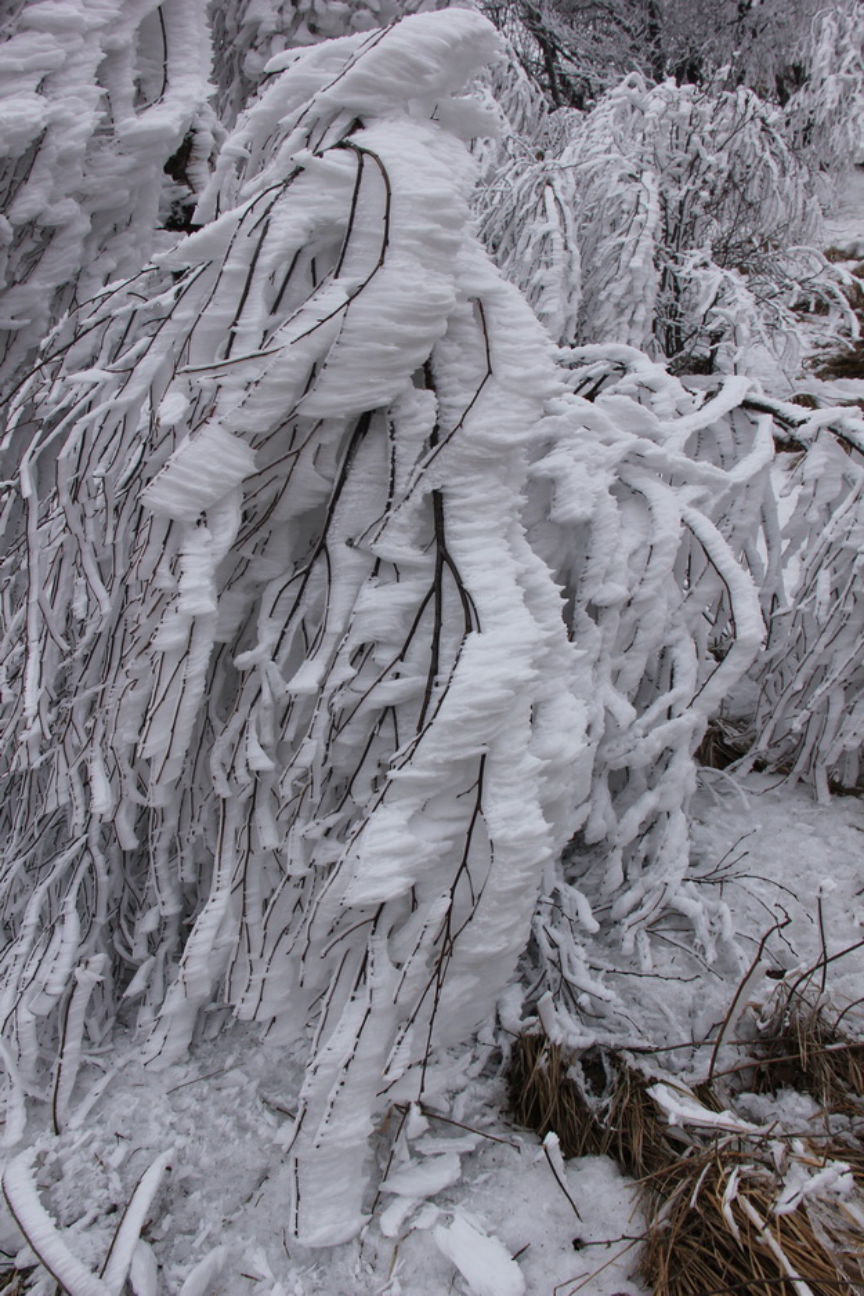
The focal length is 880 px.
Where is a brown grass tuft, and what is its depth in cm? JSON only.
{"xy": [550, 1096], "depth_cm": 142.7}
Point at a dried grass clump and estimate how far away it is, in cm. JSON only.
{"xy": [588, 1104], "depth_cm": 142.6}
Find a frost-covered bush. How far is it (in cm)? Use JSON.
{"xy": [646, 640], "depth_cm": 162.5}
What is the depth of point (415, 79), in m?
1.14
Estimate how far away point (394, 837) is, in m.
1.14
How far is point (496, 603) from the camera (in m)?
1.17
